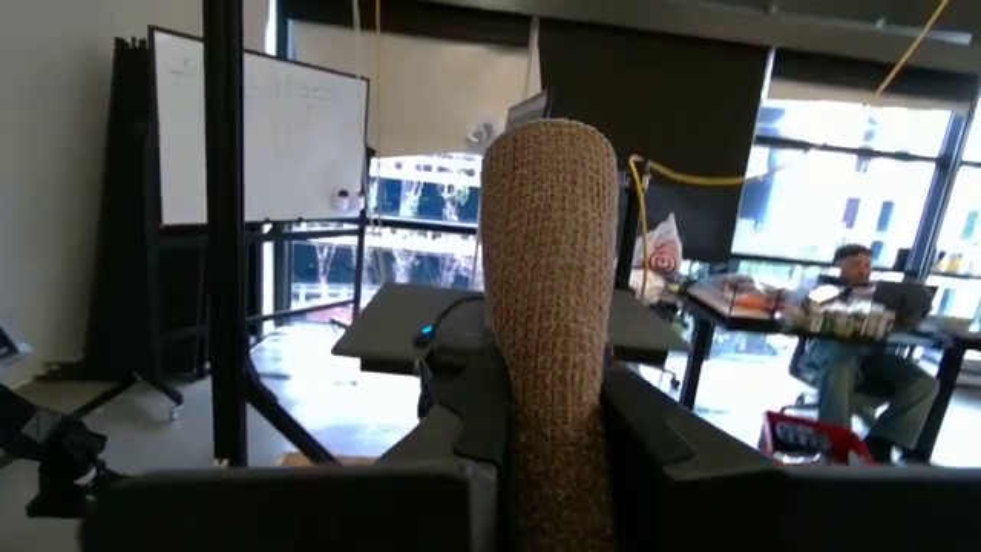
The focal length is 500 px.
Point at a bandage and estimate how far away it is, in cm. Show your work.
Location: (552, 292)
Edges: (494, 334), (606, 335)
Size in pixels = √((606 − 494)² + (335 − 334)²) = 112 px
Real size ≈ 2.0 cm
Depth = focal length × real size / size in pixels = 500 × 2.0 / 112 = 8.9 cm
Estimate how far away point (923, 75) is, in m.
3.359
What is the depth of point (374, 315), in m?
1.280
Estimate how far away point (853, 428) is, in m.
2.673
